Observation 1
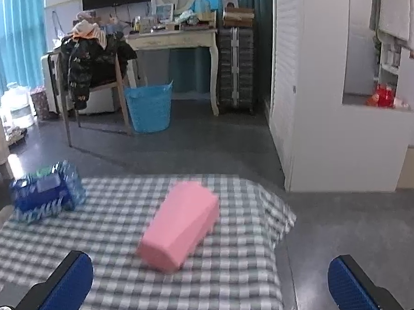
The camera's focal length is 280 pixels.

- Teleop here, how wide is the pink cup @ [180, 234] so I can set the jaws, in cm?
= 5.7
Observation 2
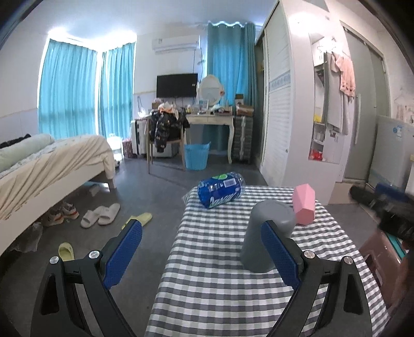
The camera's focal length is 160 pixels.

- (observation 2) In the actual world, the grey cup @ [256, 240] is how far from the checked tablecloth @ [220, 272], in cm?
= 7.9
